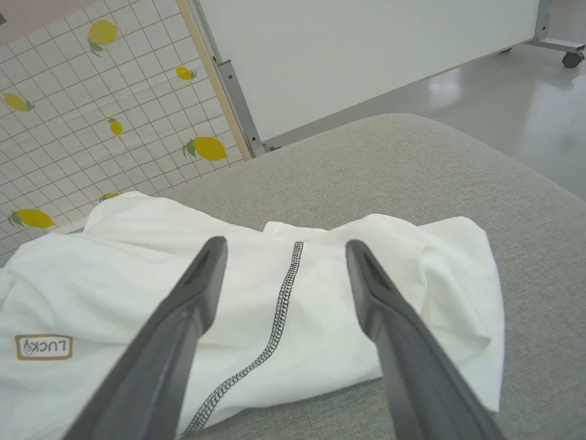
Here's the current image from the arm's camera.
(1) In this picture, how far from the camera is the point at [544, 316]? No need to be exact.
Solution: 18 cm
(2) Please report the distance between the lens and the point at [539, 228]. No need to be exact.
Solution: 24 cm
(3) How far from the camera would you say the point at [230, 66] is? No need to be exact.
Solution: 93 cm
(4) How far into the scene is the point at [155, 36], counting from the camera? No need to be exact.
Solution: 69 cm
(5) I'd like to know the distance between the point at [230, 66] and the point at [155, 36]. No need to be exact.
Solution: 27 cm
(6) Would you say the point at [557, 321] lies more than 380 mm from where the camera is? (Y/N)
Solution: N
